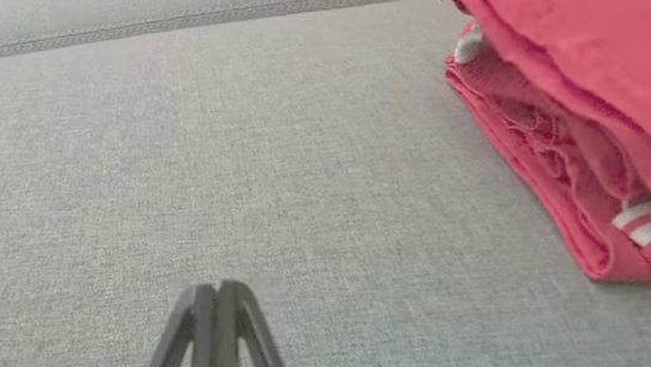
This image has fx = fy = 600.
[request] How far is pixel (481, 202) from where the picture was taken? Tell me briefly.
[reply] It's 9.2 inches away.
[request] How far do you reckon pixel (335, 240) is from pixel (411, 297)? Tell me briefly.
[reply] I'd say 1.3 inches.
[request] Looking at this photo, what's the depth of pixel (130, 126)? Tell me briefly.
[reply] That's 10.9 inches.
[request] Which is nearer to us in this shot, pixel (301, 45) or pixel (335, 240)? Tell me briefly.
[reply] Closer: pixel (335, 240)
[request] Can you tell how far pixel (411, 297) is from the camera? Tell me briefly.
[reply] Roughly 7.6 inches.
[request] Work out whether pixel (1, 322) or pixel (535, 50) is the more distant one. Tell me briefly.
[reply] Pixel (535, 50) lies farther out.
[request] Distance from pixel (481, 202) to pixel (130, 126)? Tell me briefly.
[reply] Roughly 6.2 inches in a straight line.
